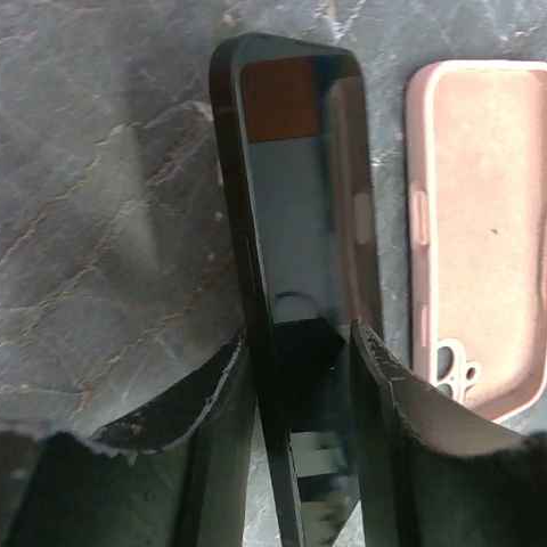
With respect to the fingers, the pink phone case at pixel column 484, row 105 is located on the right.
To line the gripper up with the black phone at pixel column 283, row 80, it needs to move 0.5cm left.
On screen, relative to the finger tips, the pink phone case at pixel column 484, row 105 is higher.
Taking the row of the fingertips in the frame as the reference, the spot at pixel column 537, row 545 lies below it.
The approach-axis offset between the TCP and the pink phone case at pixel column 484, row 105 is 9.2cm.
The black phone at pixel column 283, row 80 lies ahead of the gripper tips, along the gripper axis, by 3.5cm.
